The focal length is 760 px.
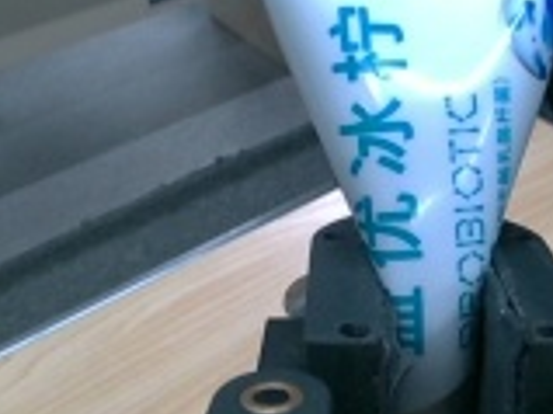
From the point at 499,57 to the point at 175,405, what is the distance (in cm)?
38.0

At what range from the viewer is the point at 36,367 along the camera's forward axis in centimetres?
46.5

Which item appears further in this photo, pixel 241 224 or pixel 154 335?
pixel 241 224

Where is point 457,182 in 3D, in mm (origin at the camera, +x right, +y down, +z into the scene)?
(21, -3, 84)

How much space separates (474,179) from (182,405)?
1.218 feet

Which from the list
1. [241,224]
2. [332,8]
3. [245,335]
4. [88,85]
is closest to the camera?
[332,8]

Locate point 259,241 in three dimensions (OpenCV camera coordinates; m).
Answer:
(-0.011, 0.024, 0.528)

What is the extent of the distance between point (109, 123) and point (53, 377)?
1376mm

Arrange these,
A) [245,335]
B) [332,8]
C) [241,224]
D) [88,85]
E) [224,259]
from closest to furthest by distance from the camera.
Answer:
[332,8] → [245,335] → [224,259] → [241,224] → [88,85]

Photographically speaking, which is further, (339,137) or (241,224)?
(241,224)

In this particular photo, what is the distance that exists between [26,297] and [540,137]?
41.62 inches

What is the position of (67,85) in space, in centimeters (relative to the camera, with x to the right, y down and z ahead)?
(-51.2, -30.1, 194.1)

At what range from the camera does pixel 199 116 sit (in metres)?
1.762

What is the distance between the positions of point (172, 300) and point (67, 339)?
0.221 ft

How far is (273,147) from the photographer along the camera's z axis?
165.4cm

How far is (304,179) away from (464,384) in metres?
1.477

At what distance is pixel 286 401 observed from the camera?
0.071 metres

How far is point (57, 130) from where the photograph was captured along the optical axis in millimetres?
1787

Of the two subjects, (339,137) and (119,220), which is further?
(119,220)

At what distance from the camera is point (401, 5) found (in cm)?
8.0

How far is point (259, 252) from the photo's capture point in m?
0.519

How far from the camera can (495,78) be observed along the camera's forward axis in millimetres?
81

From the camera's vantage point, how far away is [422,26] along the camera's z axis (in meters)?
0.080
